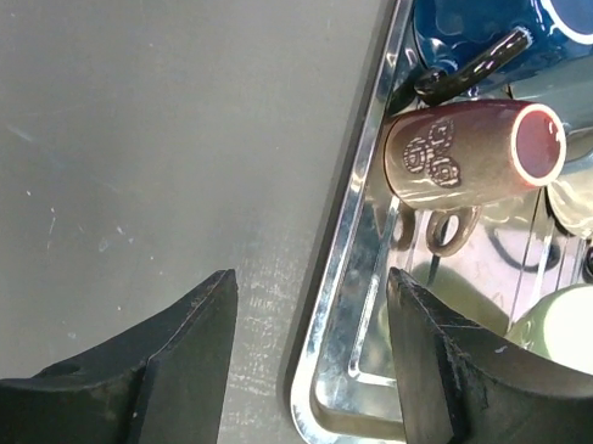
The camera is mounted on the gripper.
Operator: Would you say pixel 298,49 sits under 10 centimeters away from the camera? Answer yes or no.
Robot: no
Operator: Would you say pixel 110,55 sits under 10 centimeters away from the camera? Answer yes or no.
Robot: no
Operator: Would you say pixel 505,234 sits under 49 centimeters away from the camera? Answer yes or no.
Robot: yes
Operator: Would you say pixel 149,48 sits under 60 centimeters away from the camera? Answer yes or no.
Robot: yes
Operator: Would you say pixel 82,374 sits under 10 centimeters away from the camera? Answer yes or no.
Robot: yes
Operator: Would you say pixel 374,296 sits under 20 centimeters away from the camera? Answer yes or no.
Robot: no
